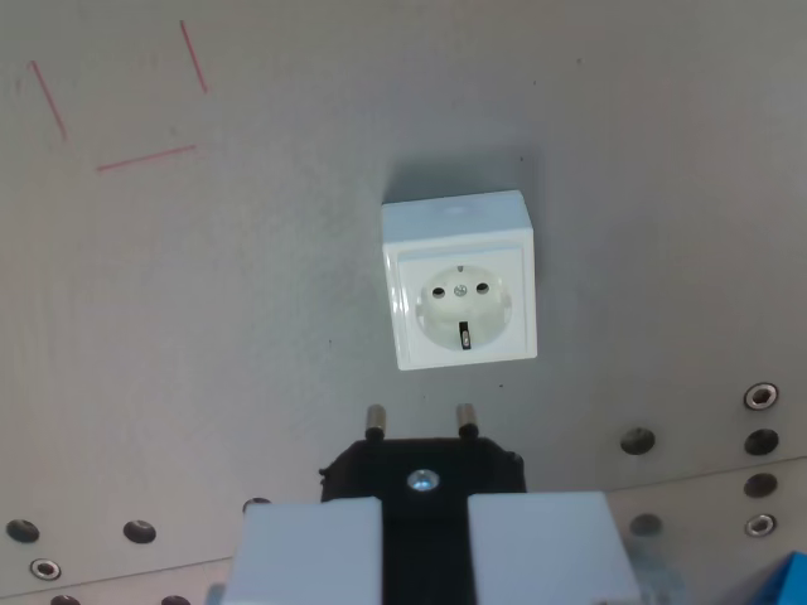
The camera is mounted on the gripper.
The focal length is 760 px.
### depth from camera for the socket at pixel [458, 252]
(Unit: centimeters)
30.5 centimeters.

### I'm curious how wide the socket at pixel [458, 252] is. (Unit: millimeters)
59 millimeters.

